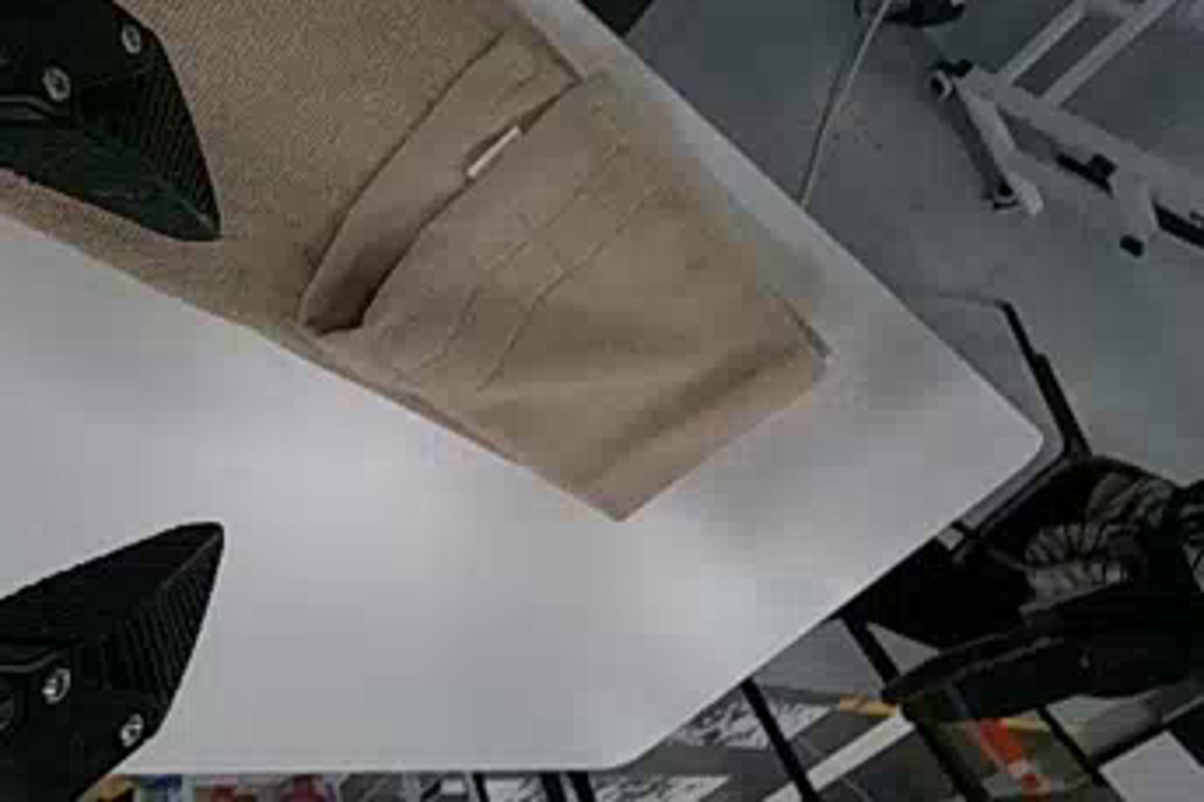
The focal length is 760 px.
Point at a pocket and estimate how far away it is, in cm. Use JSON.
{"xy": [575, 320], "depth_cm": 40.1}
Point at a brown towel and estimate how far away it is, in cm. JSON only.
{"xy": [533, 295], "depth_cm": 37.9}
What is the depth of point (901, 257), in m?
1.737
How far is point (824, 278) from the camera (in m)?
0.452
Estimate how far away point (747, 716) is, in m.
3.712
